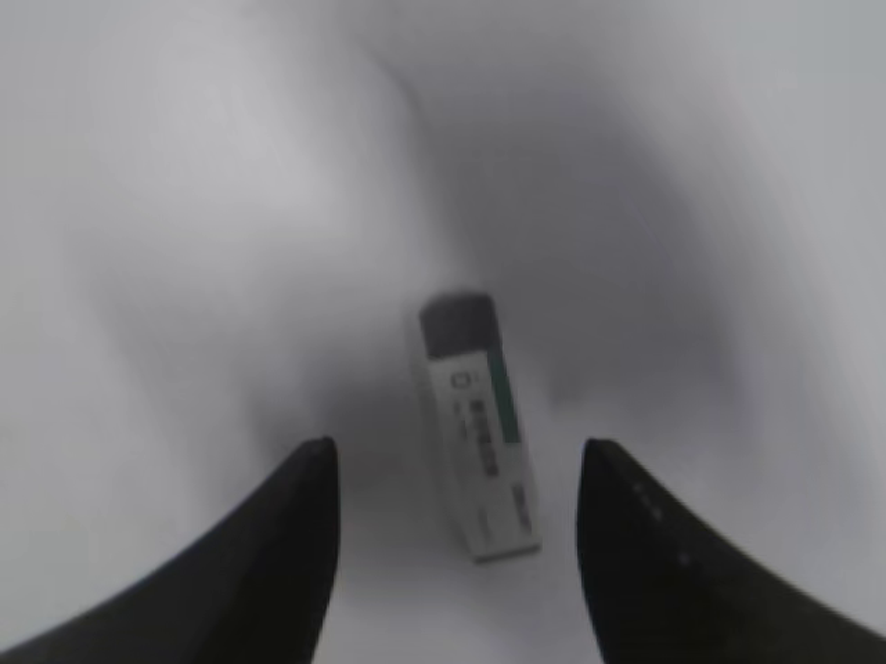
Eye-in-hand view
Q: How far does the hand need to go straight ahead to be even with the grey-and-white eraser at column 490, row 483? No need to be exact.
A: 2 centimetres
